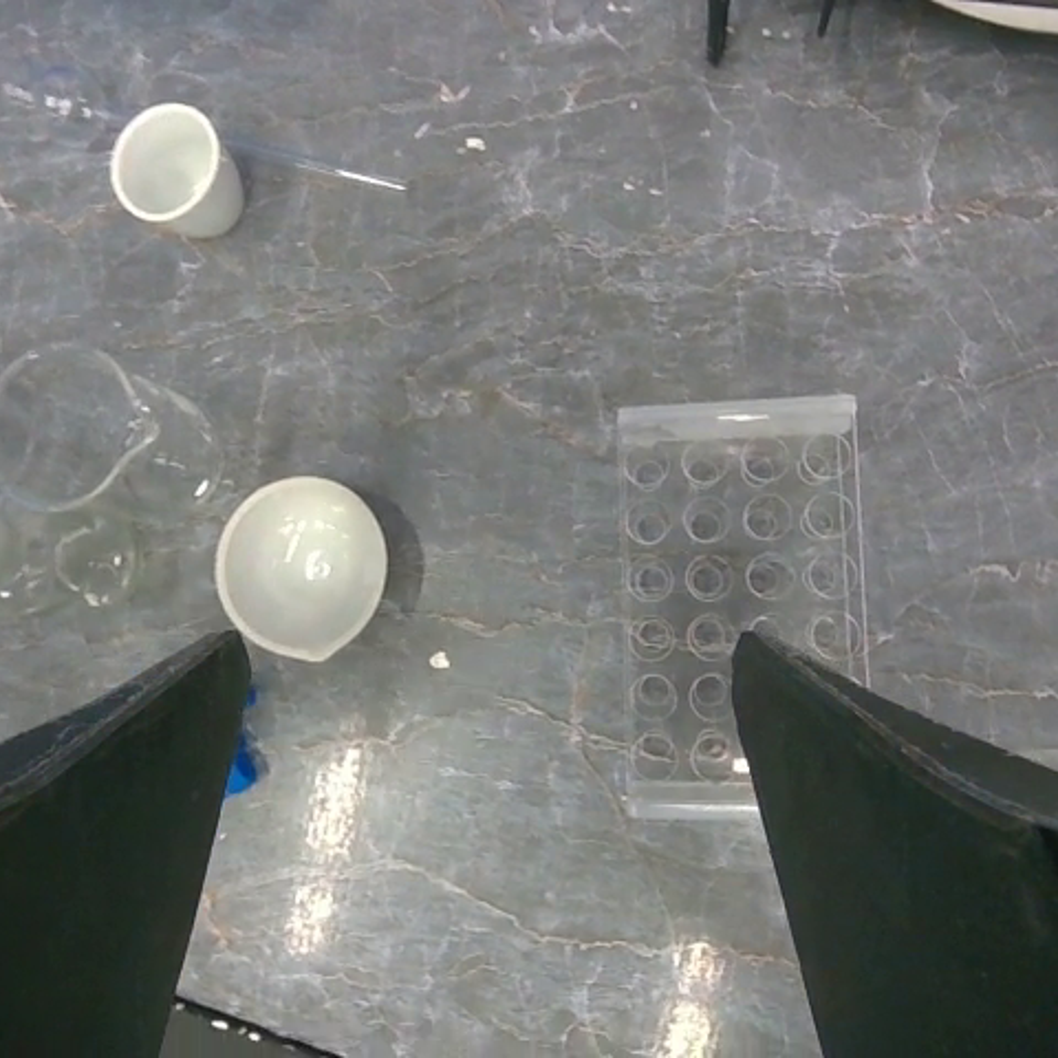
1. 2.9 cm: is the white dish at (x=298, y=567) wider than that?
yes
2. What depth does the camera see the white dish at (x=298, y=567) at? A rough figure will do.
around 32 cm
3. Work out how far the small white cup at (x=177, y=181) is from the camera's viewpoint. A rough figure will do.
around 34 cm
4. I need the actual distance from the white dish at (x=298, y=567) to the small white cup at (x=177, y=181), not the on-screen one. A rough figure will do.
around 16 cm
